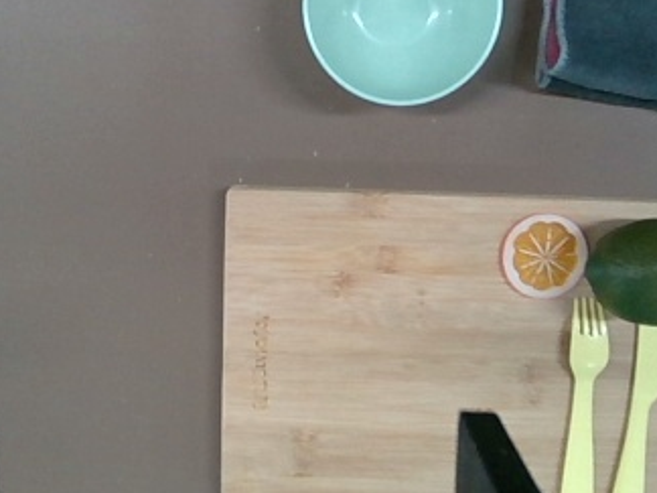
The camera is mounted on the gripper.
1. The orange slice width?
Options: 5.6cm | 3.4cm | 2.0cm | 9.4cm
5.6cm
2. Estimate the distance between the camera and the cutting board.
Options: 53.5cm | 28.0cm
53.5cm
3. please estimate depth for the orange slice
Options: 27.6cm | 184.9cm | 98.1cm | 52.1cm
52.1cm
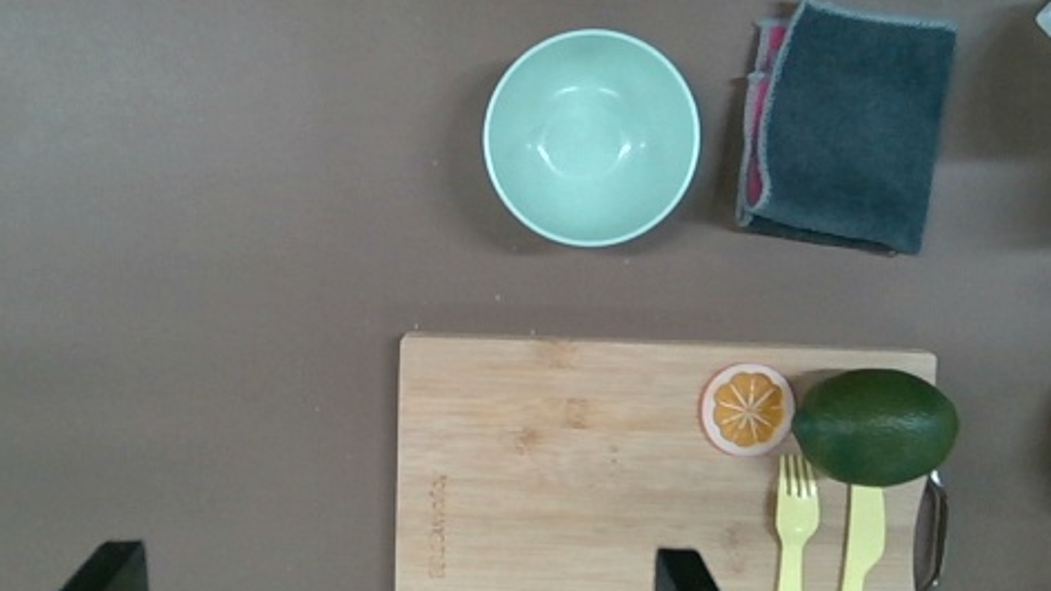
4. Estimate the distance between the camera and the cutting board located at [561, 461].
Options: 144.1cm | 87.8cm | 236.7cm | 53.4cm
53.4cm
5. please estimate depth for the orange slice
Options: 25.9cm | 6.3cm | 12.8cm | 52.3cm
52.3cm
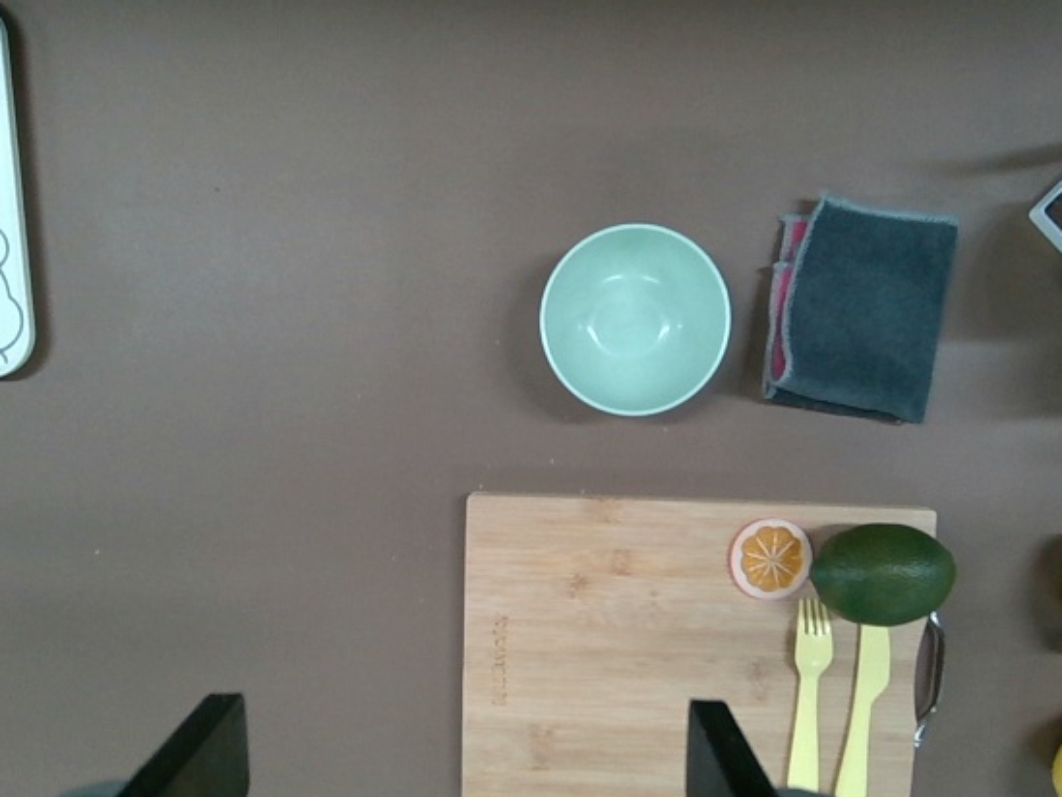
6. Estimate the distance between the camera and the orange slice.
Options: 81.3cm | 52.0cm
52.0cm
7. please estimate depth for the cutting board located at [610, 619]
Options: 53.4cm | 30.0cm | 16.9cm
53.4cm
